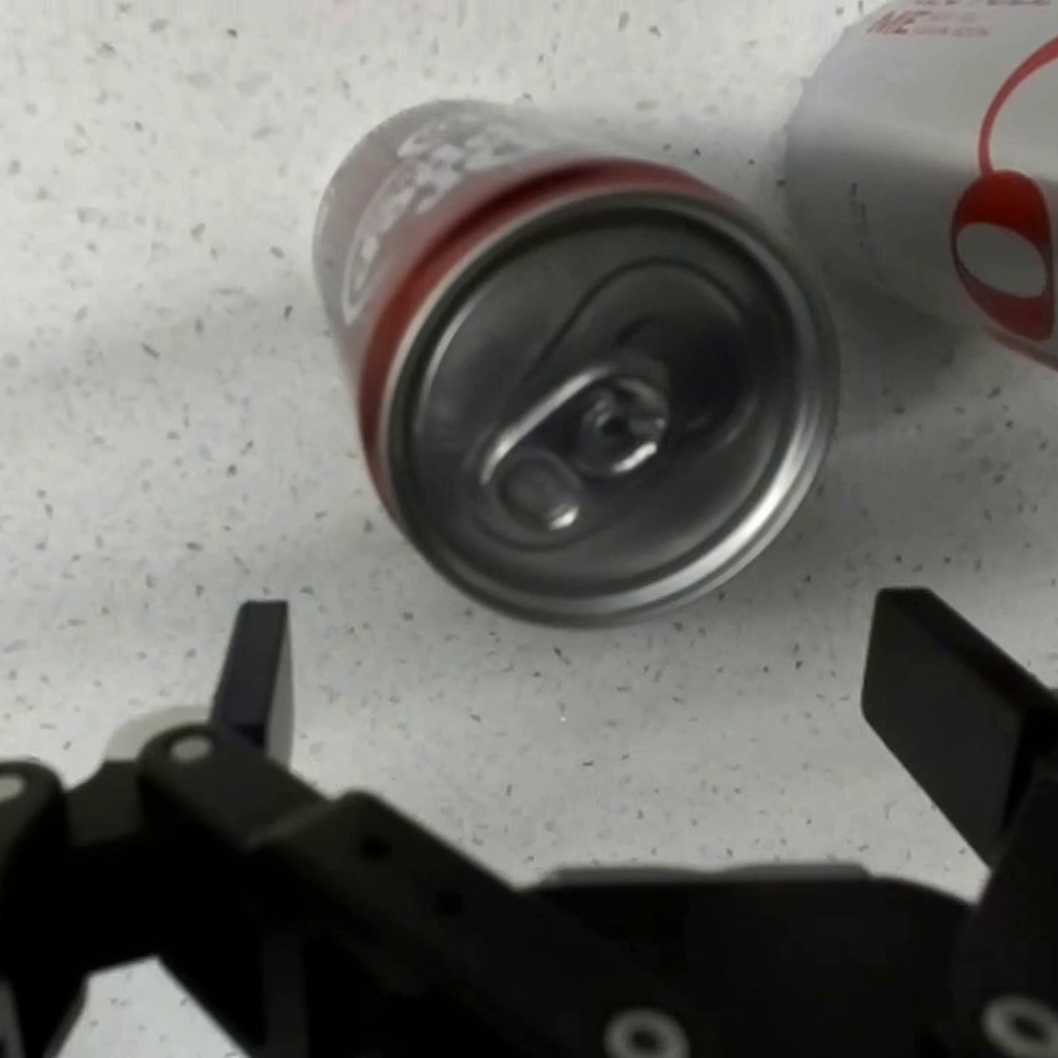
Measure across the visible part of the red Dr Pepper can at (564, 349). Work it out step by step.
Physical size ≈ 5.4 cm
Edge pixels: (466, 591), (642, 158)
Size in pixels = √((642 − 466)² + (591 − 158)²) = 467 px
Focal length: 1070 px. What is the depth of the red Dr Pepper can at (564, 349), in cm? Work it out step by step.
Depth = focal length × physical size / size in pixels = 1070 × 5.4 / 467 = 12.4 cm
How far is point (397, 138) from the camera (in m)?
0.178
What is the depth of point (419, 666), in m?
0.259
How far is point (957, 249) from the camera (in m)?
0.166
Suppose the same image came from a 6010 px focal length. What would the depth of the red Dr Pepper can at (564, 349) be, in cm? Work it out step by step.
Depth = focal length × physical size / size in pixels = 6010 × 5.4 / 467 = 69.5 cm
